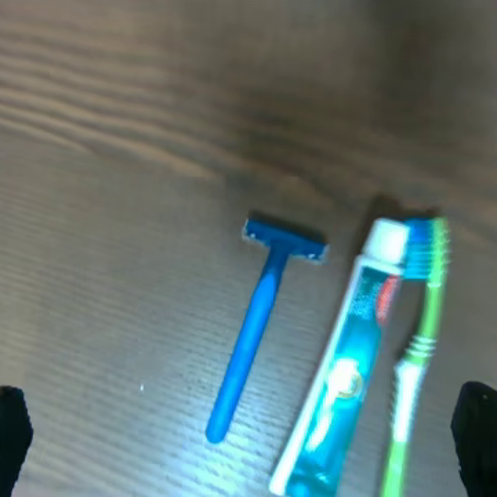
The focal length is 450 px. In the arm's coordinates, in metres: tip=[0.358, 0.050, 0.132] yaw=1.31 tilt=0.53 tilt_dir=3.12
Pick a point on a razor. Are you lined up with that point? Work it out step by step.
Razor: pixel (260, 332)
Going straight down, the gripper lands at: (263, 330)
Error right in the picture: about -0.002 m
Error up in the picture: about -0.001 m
Picture right, in the arm's axes = (cos(yaw), sin(yaw)) = (cos(1.31), sin(1.31)) = (0.258, 0.966)
Picture up, in the arm's axes = (-sin(yaw), cos(yaw)) = (-0.966, 0.258)
Move = error right * picture right + error up * picture up = -0.002 * (0.258, 0.966) + (-0.001) * (-0.966, 0.258) = (0.000, -0.002) m
New position = tip + move = (0.358, 0.050) + (0.000, -0.002) = (0.358, 0.048) m
Length of the move = sqrt(0.000^2 + (-0.002)^2) = 0.002 m
Lined up (within 0.02 m)? 0.002 < 0.02, so yes
